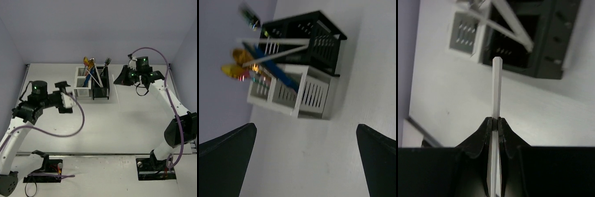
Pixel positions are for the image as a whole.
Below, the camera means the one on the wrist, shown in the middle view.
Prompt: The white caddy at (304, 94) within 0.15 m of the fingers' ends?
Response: Nope.

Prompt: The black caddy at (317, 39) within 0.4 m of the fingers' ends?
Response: Yep.

